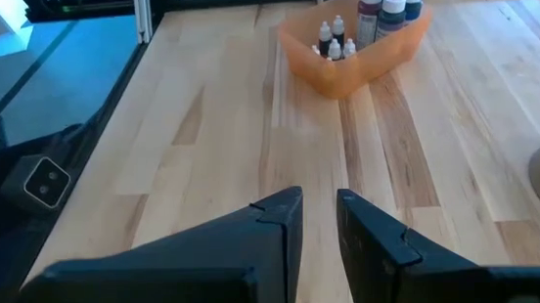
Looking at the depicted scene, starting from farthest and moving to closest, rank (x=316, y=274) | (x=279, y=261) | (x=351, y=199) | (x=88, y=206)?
(x=88, y=206) → (x=316, y=274) → (x=351, y=199) → (x=279, y=261)

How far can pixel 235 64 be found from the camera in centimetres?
49.2

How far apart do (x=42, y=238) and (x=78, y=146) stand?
0.392 feet

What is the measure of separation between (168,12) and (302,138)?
0.430 meters

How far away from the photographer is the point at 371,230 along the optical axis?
72 millimetres

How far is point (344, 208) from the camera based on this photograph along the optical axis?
9.0cm

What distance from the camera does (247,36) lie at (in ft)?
1.768

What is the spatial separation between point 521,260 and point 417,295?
0.293m

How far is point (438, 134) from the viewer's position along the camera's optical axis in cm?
35.5

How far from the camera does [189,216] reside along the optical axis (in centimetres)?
33.6

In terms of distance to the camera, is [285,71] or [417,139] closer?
[417,139]

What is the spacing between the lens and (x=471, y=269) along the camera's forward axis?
38 mm

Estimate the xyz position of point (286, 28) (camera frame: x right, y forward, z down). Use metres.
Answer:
(0.023, 0.438, -0.172)

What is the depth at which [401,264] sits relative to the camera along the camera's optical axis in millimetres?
58

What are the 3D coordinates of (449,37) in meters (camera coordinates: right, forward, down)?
(0.278, 0.466, -0.177)

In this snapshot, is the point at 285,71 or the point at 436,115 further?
the point at 285,71

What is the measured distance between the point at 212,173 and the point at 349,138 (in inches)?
6.47

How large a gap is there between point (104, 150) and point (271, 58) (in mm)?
266

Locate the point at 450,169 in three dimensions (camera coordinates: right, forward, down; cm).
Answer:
(19.3, 32.4, 1.9)

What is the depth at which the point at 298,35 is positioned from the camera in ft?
1.502

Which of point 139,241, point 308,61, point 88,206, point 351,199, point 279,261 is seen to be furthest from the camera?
point 308,61

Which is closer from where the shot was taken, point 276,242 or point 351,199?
point 276,242

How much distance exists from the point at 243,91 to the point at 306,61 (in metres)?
0.102
